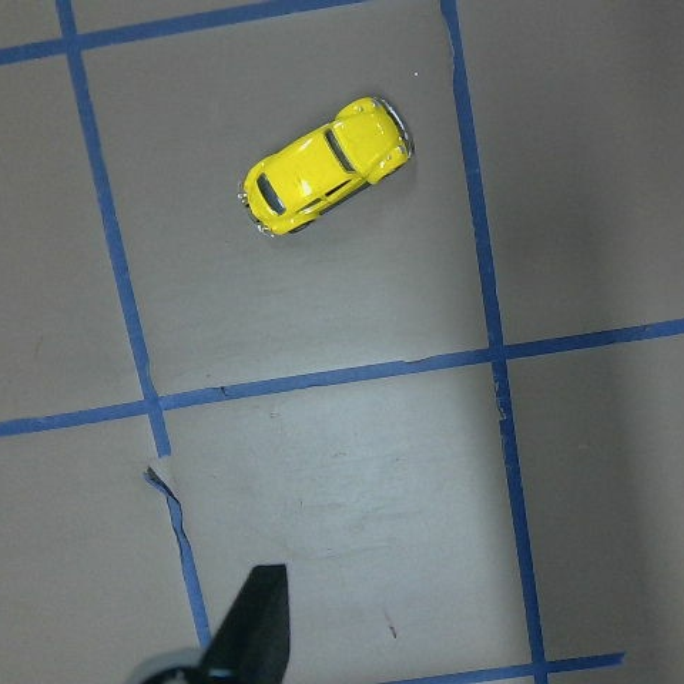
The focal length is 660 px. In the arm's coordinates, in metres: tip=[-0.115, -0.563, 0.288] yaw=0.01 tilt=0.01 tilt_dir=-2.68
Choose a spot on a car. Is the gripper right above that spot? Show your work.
Car: pixel (328, 167)
Where the gripper would land: (460, 377)
Offset right in the image: about -0.078 m
Offset up in the image: about 0.137 m
Image right, in the arm's axes = (cos(yaw), sin(yaw)) = (cos(0.01), sin(0.01)) = (1.000, 0.010)
Image up, in the arm's axes = (-sin(yaw), cos(yaw)) = (-0.010, 1.000)
Move = offset right * image right + offset up * image up = -0.078 * (1.000, 0.010) + 0.137 * (-0.010, 1.000) = (-0.079, 0.136) m
Goal = tip + move = (-0.115, -0.563) + (-0.079, 0.136) = (-0.194, -0.427) m
Distance to move = sqrt((-0.079)^2 + 0.136^2) = 0.157 m
Lined up (within 0.02 m)? 0.157 >= 0.02, so no
